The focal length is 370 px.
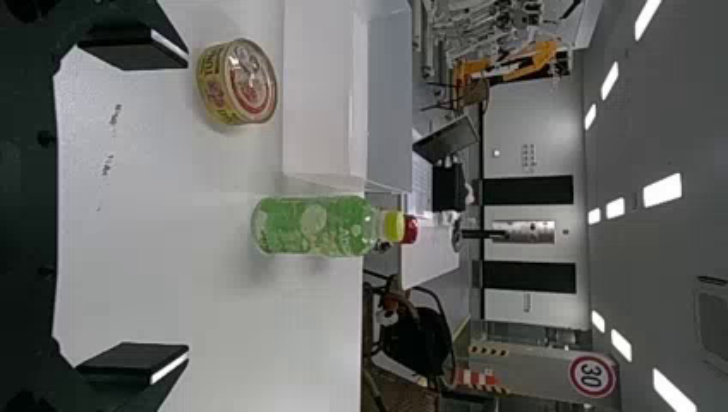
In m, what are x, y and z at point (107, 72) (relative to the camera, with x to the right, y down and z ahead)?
(-0.177, -0.089, 0.250)

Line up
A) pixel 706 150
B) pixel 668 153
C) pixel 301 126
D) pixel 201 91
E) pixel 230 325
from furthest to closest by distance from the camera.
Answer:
pixel 668 153 > pixel 706 150 > pixel 301 126 > pixel 230 325 > pixel 201 91

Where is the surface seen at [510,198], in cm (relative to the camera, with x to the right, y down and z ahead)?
(299.2, -12.7, 790.4)

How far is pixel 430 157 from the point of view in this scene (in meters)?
1.465

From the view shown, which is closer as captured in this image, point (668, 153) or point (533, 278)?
point (668, 153)

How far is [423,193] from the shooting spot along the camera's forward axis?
148.9 centimetres

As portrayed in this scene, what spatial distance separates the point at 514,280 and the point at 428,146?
24.903 feet

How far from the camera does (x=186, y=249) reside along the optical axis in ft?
1.010

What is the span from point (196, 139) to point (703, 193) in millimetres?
4654

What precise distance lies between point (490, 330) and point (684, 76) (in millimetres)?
6153

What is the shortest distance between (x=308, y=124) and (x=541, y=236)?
8351 millimetres

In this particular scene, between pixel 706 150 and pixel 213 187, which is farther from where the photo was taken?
pixel 706 150

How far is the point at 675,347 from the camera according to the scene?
159.72 inches

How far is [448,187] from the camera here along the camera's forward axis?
1.582 metres

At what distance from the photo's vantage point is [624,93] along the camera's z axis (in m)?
5.618

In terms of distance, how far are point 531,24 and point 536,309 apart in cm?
601.9

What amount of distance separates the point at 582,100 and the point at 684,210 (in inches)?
159.53

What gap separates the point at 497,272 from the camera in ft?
27.018

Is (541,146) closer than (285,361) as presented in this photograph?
No

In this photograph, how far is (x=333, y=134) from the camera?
0.407m

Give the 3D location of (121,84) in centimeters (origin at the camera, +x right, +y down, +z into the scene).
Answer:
(-17.4, -8.3, 25.8)

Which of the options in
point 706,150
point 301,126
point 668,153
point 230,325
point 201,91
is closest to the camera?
point 201,91

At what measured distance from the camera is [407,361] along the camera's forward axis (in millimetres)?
1751
